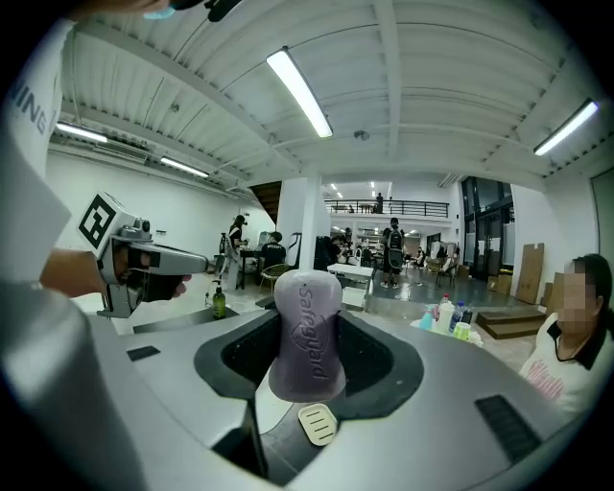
> Please report the distance between the lens and the spot at x=206, y=180.
12.4 ft.
> For this image, determine the depth of the spot at x=244, y=175.
11.6 ft.
> which is nearer, the spot at x=191, y=225 or the spot at x=239, y=150
The spot at x=239, y=150.
> Which one is more distant from the lens: the spot at x=303, y=164 or the spot at x=193, y=128?
The spot at x=303, y=164.
> What's the depth to the spot at x=258, y=296?
8.4 ft.
